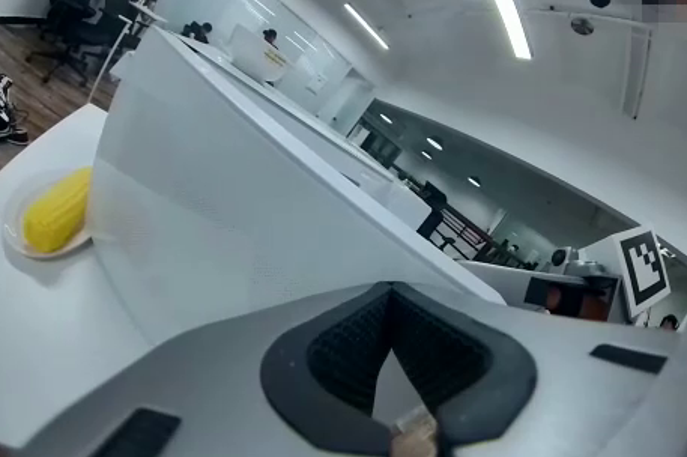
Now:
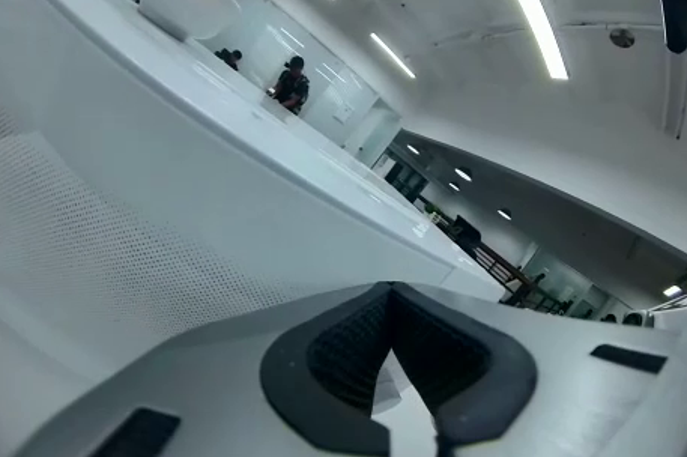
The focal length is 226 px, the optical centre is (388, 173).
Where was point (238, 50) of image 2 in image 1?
[208, 22]
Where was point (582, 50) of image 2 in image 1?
[546, 33]
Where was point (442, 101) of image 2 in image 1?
[415, 72]
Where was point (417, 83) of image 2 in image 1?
[390, 54]
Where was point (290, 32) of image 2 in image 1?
[261, 1]
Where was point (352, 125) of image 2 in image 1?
[325, 95]
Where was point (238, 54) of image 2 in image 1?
[208, 27]
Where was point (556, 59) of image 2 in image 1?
[521, 40]
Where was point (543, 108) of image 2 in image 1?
[510, 83]
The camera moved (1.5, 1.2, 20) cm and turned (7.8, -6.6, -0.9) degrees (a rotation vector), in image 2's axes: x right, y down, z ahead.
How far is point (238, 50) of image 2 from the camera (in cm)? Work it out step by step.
In image 1: (208, 22)
Lens distortion: too large to triangulate
Depth by eye ~ 371.1 cm
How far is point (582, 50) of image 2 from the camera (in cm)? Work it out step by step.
In image 1: (546, 33)
Lens distortion: too large to triangulate
Depth by eye ~ 218.0 cm
